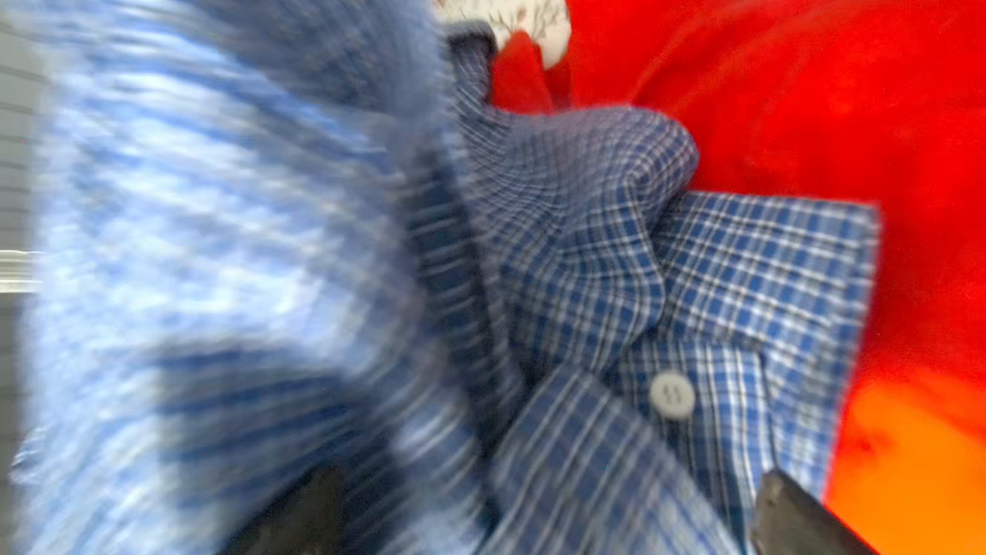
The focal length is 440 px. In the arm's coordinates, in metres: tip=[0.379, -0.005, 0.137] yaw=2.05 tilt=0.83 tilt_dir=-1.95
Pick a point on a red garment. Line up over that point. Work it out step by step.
Red garment: at (940, 80)
Going straight down, the gripper lands at: (543, 493)
Offset right in the picture ≈ 0.081 m
Offset up in the picture ≈ 0.093 m
Picture right, in the arm's axes = (cos(yaw), sin(yaw)) = (cos(2.05), sin(2.05)) = (-0.461, 0.887)
Picture up, in the arm's axes = (-sin(yaw), cos(yaw)) = (-0.887, -0.461)
Move = offset right × picture right + offset up × picture up = 0.081 × (-0.461, 0.887) + 0.093 × (-0.887, -0.461) = (-0.120, 0.029) m
Goal = tip + move = (0.379, -0.005) + (-0.120, 0.029) = (0.259, 0.024) m
Distance to move = √((-0.120)² + 0.029²) = 0.123 m
Lined up already (within 0.02 m)? 0.123 ≥ 0.02, so no
